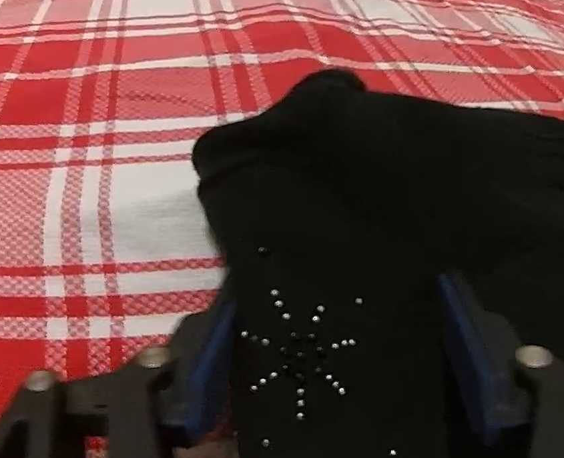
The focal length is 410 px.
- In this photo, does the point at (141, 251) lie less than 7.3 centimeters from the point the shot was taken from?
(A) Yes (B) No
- B
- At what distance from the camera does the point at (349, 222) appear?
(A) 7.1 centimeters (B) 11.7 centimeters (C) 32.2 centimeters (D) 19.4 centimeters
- B
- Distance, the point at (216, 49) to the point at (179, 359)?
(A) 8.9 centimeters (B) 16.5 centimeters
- B
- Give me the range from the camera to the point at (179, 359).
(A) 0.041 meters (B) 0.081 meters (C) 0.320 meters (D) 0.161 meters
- B
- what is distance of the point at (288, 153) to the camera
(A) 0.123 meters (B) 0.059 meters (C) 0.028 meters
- A
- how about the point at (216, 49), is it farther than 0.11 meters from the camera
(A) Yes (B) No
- A
